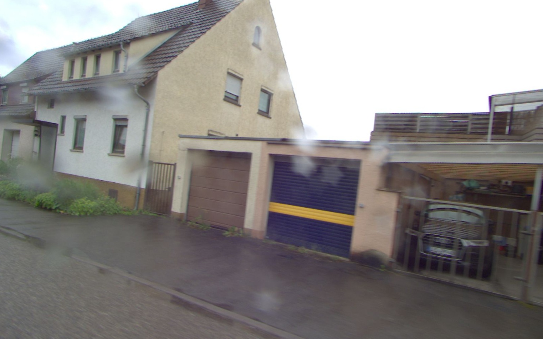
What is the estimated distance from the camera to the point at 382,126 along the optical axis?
1488 cm

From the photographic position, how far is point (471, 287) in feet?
20.7

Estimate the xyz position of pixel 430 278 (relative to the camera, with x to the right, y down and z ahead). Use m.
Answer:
(3.07, 2.03, 6.69)

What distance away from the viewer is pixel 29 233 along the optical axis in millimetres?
7246

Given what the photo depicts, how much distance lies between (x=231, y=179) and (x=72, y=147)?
8.82 meters

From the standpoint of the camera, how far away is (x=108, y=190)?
13.1 meters

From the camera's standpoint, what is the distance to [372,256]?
735cm

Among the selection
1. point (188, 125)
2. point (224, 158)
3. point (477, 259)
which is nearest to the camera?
point (477, 259)

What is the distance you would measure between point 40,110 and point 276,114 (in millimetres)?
11292

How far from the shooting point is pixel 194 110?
13224 millimetres

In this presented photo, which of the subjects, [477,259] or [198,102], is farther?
[198,102]

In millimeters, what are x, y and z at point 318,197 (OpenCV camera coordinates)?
(1140, 662, 8496)

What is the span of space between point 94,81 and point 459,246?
13.6 meters

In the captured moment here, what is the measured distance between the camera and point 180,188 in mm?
10804

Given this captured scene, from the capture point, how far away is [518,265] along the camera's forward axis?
31.9ft

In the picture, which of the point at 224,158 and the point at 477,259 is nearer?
the point at 477,259

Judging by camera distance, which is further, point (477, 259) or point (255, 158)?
point (255, 158)

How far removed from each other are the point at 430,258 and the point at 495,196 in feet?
24.5

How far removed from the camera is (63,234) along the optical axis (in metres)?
7.42

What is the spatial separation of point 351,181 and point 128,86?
8066 mm

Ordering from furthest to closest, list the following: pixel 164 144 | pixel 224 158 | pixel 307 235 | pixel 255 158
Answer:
pixel 164 144, pixel 224 158, pixel 255 158, pixel 307 235

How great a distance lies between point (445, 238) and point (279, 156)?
430cm

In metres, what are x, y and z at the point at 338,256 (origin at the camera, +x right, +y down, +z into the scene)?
(1.55, 1.94, 8.06)
